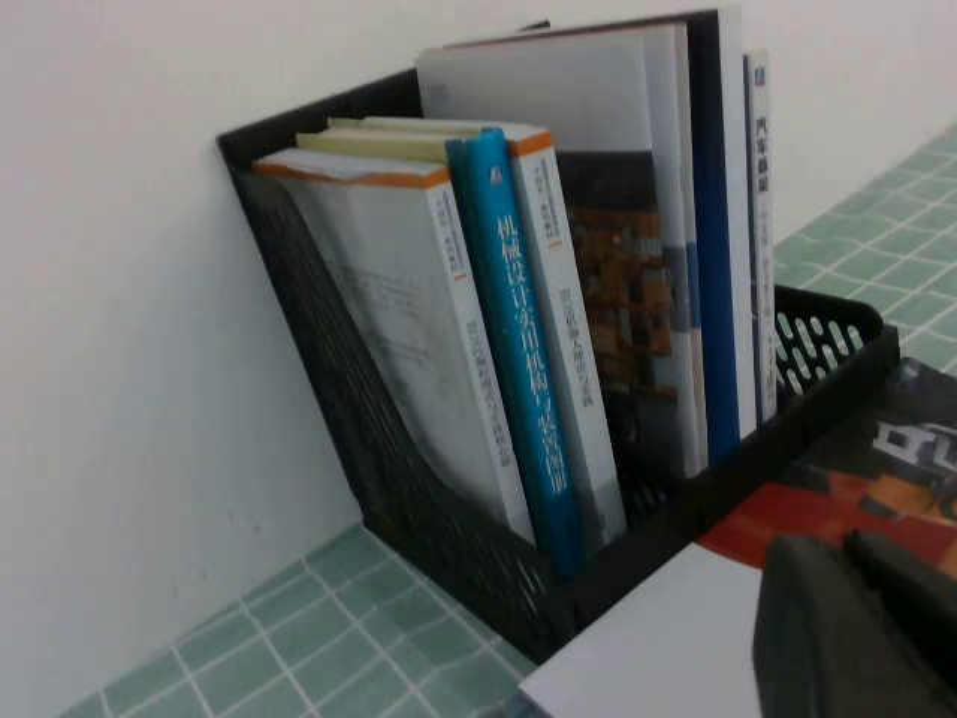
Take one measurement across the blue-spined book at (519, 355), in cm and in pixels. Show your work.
Actual size: about 2.4 cm
Opposite edges: (495, 360), (545, 350)
Size in the image = sqrt((545 - 495)^2 + (360 - 350)^2) = 51 px
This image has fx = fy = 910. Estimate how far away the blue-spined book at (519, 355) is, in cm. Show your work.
Depth = focal length * actual size / size in the image = 910 * 2.4 / 51 = 42.8 cm
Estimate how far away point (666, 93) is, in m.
0.406
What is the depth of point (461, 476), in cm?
49.4
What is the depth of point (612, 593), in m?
0.432
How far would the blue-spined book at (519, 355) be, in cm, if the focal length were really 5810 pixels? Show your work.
Depth = focal length * actual size / size in the image = 5810 * 2.4 / 51 = 273.4 cm
